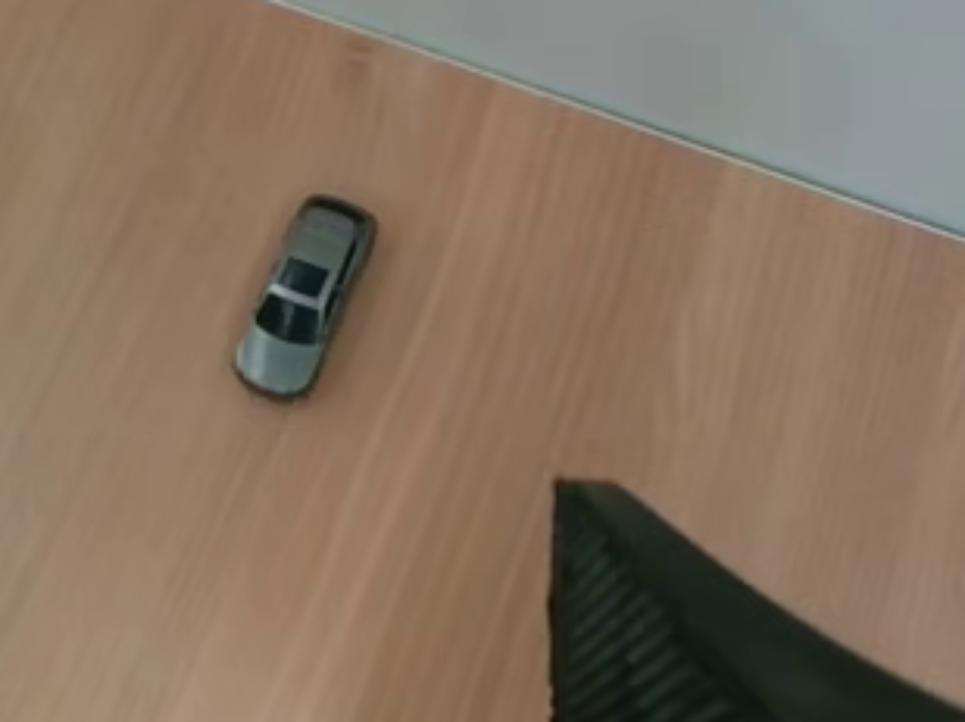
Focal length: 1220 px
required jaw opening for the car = 2.4cm
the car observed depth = 37.6cm
